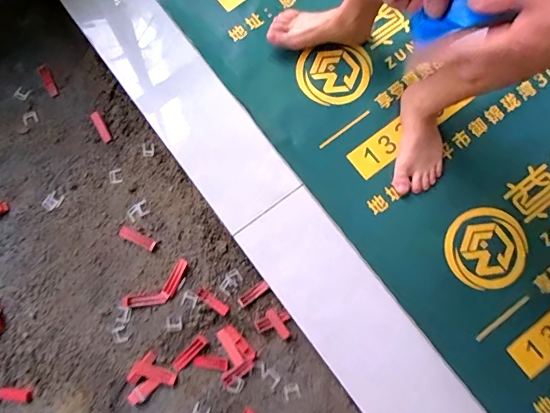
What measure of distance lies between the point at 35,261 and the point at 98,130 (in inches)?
12.75

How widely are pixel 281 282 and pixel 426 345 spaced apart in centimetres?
31.0

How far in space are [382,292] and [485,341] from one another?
22.0 cm

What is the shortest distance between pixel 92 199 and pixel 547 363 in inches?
39.20

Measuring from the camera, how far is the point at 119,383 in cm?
82.0

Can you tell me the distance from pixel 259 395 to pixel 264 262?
28.4cm

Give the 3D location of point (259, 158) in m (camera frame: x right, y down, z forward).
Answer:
(-0.034, -0.104, 0.867)

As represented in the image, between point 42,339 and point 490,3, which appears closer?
point 490,3

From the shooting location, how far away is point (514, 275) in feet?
2.821

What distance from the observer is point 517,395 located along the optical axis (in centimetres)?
82.0

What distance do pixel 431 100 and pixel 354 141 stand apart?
169 millimetres

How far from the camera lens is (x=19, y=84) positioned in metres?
0.922

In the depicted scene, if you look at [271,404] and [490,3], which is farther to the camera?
[271,404]

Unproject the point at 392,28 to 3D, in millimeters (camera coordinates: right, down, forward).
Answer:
(263, -400, 934)

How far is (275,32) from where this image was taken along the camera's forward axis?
87.0cm

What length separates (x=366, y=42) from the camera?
935 millimetres

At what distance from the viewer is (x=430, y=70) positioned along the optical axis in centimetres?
91.7

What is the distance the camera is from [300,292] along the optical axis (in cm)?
81.6

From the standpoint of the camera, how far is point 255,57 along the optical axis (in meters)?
0.906

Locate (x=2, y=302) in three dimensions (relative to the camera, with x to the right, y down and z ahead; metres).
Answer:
(-0.591, 0.210, 0.831)
